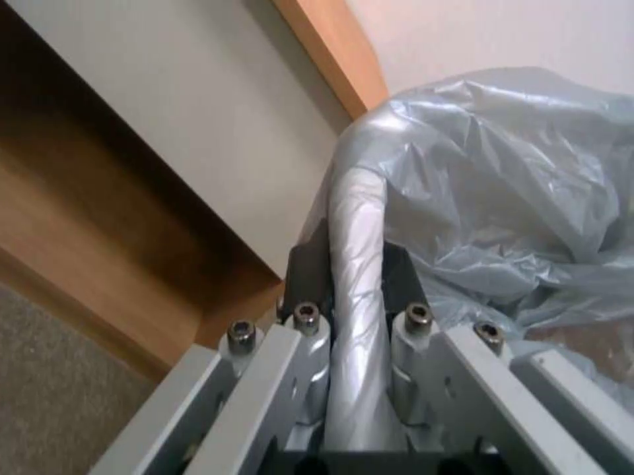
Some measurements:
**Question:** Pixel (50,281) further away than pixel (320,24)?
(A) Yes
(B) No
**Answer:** A

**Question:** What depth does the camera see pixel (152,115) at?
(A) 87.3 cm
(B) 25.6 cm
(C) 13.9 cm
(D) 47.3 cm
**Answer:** B

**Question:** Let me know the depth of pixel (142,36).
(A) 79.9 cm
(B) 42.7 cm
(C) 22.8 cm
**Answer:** C

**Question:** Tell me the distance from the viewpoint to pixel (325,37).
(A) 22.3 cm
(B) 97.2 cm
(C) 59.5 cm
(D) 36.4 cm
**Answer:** A

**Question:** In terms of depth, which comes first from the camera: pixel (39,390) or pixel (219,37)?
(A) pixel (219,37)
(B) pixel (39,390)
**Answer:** A

